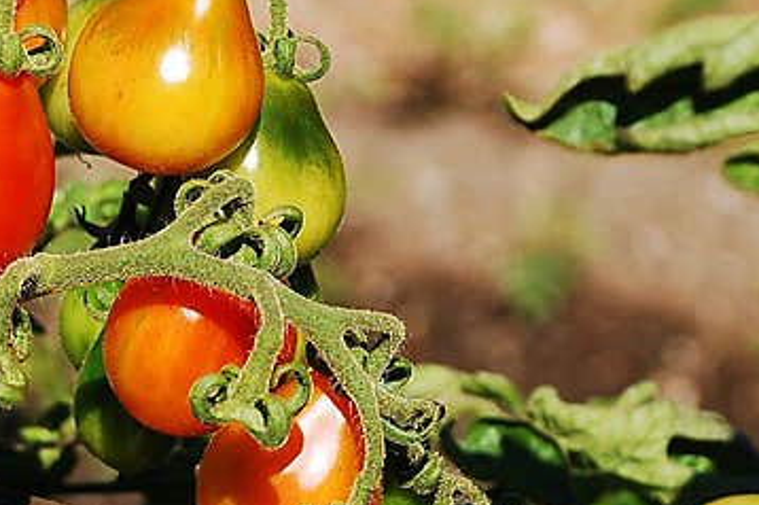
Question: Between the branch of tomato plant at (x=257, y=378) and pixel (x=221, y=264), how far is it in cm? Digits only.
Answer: 2.0

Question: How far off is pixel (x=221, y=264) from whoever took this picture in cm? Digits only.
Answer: 44.6

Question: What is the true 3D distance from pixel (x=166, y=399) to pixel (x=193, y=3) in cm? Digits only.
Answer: 6.6

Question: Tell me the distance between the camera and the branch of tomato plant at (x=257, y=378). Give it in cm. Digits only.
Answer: 44.2

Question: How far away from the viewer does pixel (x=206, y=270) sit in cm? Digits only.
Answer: 44.8

